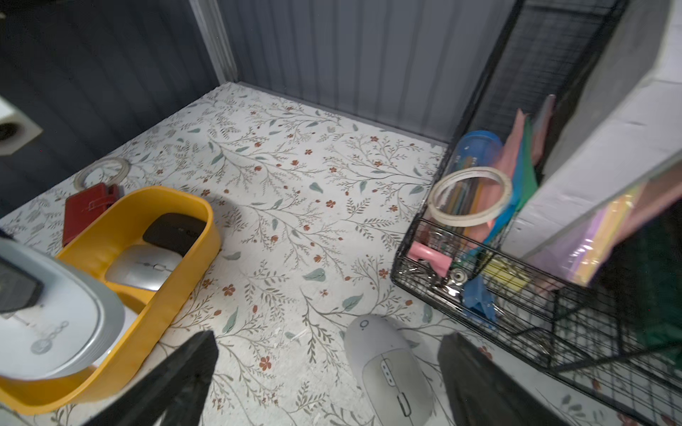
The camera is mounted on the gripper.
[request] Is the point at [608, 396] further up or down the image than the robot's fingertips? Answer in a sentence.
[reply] The point at [608, 396] is further down in the image.
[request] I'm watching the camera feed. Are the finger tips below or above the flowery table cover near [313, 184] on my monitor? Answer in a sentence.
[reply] The finger tips appear below the flowery table cover near [313, 184] in the image.
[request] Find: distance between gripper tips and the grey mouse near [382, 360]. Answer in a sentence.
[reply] I'd put it at 7.1 inches.
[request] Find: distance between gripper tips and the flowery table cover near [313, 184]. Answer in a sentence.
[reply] I'd put it at 14.4 inches.
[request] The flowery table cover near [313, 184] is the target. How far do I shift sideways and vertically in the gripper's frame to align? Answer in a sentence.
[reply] You'd move 1.4 inches to the left and 2.8 inches down.
